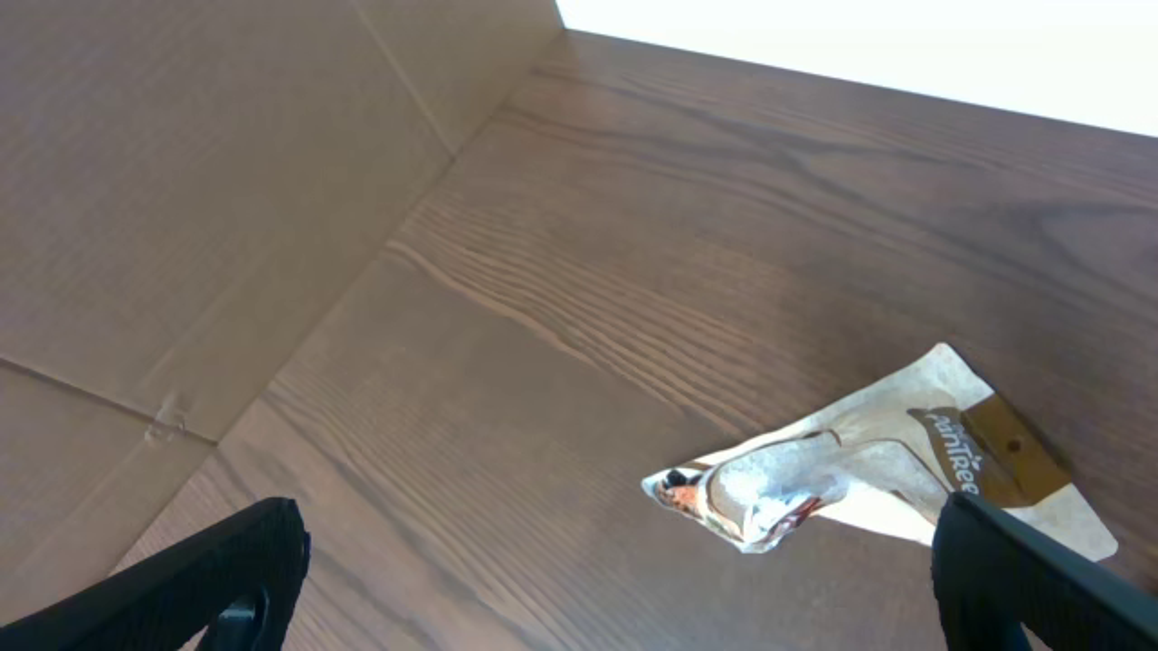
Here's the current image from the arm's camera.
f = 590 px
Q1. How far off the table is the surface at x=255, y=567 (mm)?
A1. approx. 340 mm

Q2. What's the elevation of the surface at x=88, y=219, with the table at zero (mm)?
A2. approx. 211 mm

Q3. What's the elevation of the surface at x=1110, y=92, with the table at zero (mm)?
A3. approx. 28 mm

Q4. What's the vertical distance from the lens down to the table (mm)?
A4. approx. 414 mm

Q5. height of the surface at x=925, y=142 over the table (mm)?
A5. approx. 0 mm

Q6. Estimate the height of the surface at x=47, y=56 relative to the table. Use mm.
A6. approx. 288 mm

